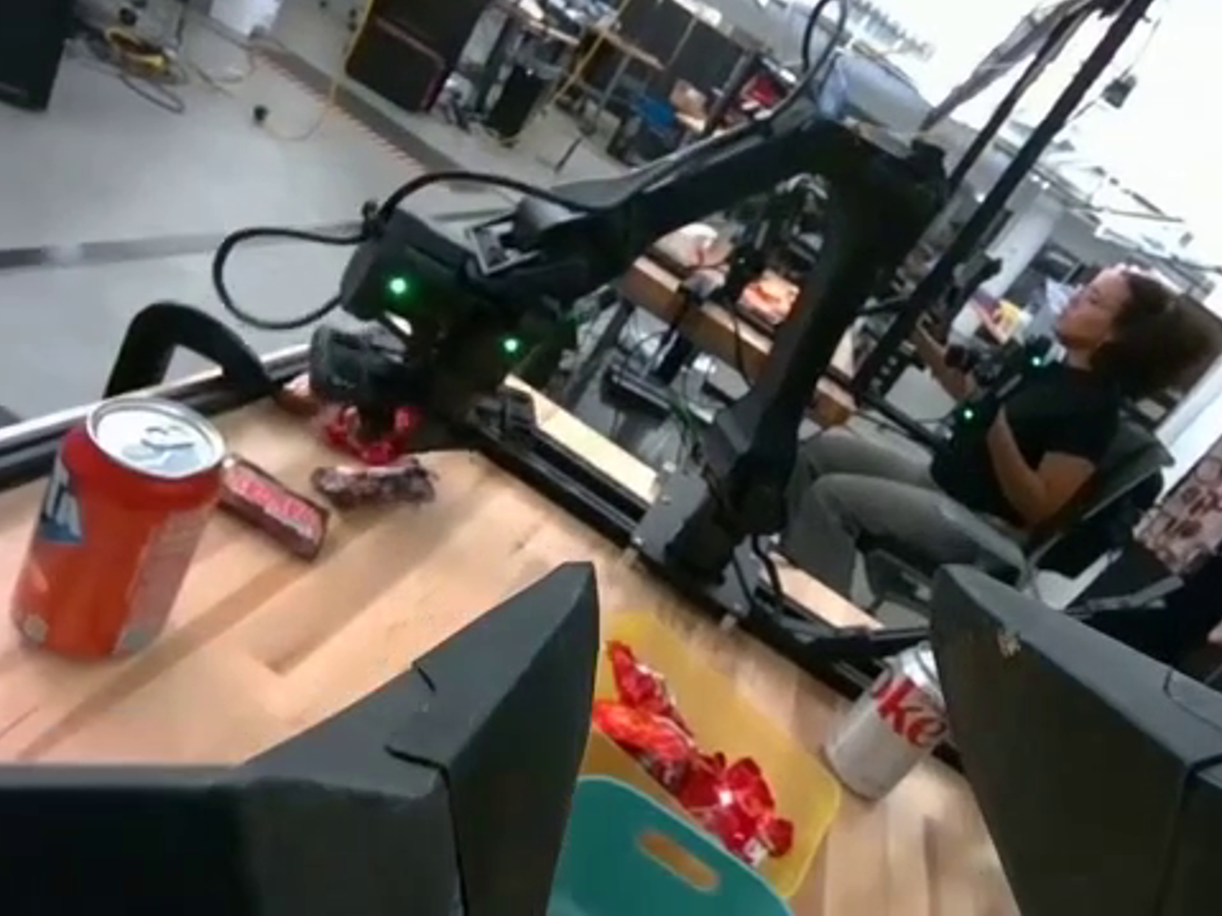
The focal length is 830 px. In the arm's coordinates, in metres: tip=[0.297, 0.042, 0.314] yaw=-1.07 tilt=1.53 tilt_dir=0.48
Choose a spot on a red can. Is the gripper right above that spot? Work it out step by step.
Red can: at (128, 498)
Spot straight below the gripper: below the image
Gap right in the image ~ -0.175 m
Gap up in the image ~ 0.227 m
Image right, in the arm's axes = (cos(yaw), sin(yaw)) = (cos(-1.07), sin(-1.07)) = (0.480, -0.877)
Image up, in the arm's axes = (-sin(yaw), cos(yaw)) = (0.877, 0.480)
Move = gap right * image right + gap up * image up = -0.175 * (0.480, -0.877) + 0.227 * (0.877, 0.480) = (0.115, 0.262) m
New position = tip + move = (0.297, 0.042) + (0.115, 0.262) = (0.412, 0.304) m
Length of the move = sqrt(0.115**2 + 0.262**2) = 0.286 m
Lined up (within 0.02 m)? 0.286 >= 0.02, so no
